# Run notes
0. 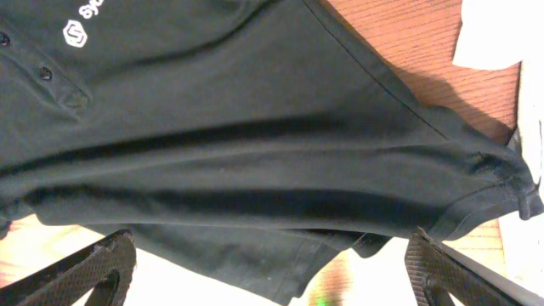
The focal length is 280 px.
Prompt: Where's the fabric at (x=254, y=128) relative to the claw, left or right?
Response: left

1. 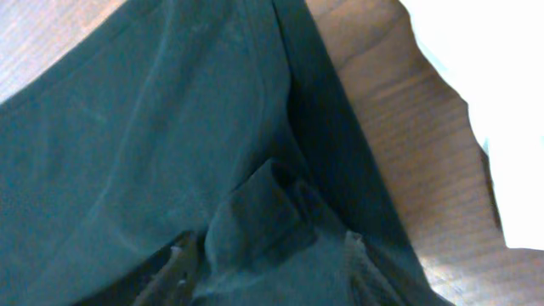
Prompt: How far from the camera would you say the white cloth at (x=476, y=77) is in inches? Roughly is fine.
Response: 4

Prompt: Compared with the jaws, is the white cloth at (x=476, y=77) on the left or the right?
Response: right

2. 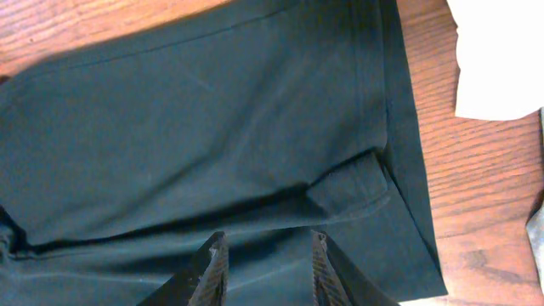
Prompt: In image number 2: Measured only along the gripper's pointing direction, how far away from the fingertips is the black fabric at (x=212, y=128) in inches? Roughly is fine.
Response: 6

